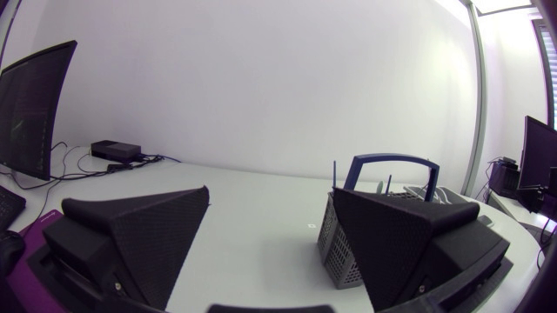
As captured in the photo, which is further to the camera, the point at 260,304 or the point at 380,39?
the point at 380,39

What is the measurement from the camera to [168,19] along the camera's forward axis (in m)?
0.683

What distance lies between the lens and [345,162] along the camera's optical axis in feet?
2.708

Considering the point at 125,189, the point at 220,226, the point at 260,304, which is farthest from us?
the point at 125,189

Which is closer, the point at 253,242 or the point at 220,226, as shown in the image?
the point at 253,242

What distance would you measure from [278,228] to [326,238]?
13.3 cm

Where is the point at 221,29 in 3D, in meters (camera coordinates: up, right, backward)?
(0.463, -0.202, -0.705)

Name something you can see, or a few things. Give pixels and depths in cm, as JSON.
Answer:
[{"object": "basket", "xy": [338, 243], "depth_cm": 27.4}]

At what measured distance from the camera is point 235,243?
0.345 m

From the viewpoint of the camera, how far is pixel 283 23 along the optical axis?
70.1 cm

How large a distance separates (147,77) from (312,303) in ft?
3.140

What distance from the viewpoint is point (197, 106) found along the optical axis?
76.3 cm

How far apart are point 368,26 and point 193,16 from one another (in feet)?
2.549

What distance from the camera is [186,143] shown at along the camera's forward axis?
0.784m

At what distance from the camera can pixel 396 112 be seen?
78.8 centimetres

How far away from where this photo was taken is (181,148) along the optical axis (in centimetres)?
78.7

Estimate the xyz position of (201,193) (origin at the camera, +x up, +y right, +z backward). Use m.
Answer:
(-0.026, -0.035, -0.093)

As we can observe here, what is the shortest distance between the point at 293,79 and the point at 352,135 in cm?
34.8
